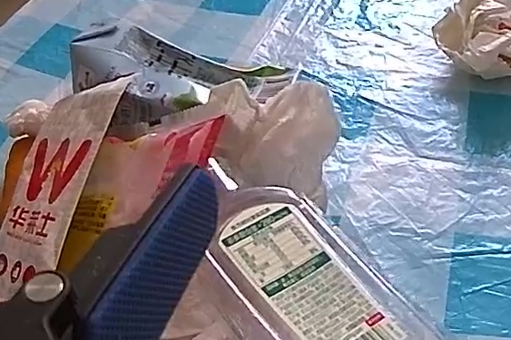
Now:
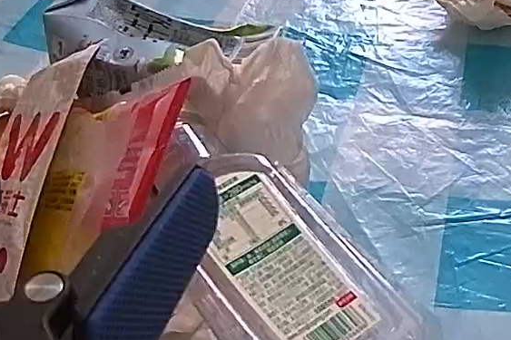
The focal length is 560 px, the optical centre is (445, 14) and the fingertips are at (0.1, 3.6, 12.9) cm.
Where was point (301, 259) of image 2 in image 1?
[332, 283]
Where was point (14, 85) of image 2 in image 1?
[37, 110]
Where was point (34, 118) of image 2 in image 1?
[63, 143]
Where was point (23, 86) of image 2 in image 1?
[46, 112]
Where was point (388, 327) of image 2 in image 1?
out of view
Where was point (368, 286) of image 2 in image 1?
[394, 307]
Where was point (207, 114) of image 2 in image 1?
[230, 148]
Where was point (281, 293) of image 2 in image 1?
[315, 312]
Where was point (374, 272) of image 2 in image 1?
[398, 295]
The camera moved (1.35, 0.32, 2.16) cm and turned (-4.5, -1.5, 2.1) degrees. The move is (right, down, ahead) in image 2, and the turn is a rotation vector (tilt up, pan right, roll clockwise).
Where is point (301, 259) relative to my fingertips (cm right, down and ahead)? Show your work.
Match in image 1: (332, 283)
Lens distortion: large, but it mostly cancels out here
With the camera's turn undone = (332, 283) rotated by (4.5, 1.5, -2.1) degrees = (359, 233)
Shift in x = 359 - 301 = 58 px
Pixels from centre = 359 - 445 = -86 px
Depth = (focal length · move right - pixels from centre · move ahead) / shift = (560 · 1.35 - (-86) · 2.16) / 58 = (756 - (-185.76)) / 58 = 941.76 / 58 = 16.2 cm
Right of the camera ≈ -4.6 cm
Down from the camera ≈ 7.8 cm
Offset = (right, down, depth) - fingertips = (-4.6, 7.8, 16.2) - (0.1, 3.6, 12.9) = (-4.7, 4.2, 3.3) cm
Between the fingers? no
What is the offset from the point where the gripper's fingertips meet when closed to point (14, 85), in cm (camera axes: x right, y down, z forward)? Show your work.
Match in image 1: (37, 110)
Lens distortion: too large to triangulate
Depth by eye ≈ 22.9 cm
Right of the camera ≈ -22.7 cm
Down from the camera ≈ 3.8 cm
Offset = (right, down, depth) - fingertips = (-22.7, 3.8, 22.9) - (0.1, 3.6, 12.9) = (-22.8, 0.2, 10.0) cm
Between the fingers? no
